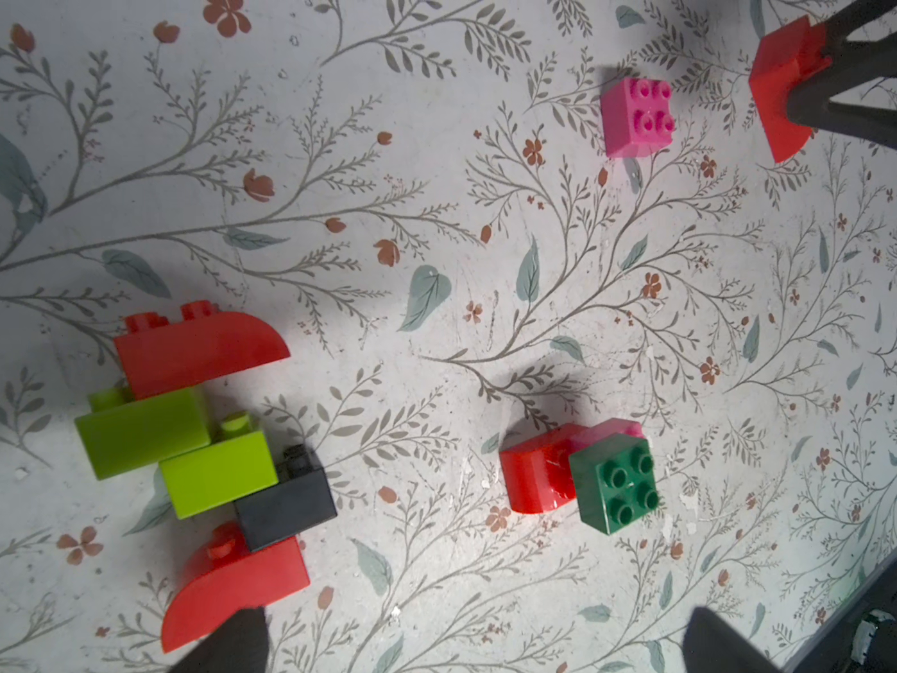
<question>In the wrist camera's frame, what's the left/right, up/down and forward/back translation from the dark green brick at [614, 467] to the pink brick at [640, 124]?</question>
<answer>right 2.9 cm / up 16.3 cm / forward 4.5 cm</answer>
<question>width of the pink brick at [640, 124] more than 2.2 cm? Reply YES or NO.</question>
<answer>YES</answer>
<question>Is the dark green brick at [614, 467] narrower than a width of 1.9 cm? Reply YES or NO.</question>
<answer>NO</answer>
